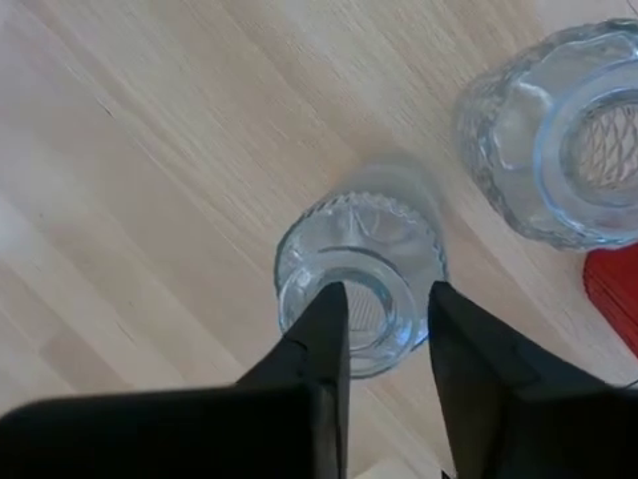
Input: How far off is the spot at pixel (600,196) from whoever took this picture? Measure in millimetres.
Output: I'd estimate 88 mm.
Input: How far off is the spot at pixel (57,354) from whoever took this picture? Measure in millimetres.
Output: I'd estimate 396 mm.
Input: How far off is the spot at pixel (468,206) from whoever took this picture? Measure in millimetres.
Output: I'd estimate 224 mm.
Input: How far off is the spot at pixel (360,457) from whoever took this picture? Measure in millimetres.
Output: I'd estimate 344 mm.
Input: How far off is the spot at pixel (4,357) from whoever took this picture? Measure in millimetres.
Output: I'd estimate 414 mm.
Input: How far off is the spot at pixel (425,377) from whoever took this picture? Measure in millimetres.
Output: I'd estimate 276 mm.
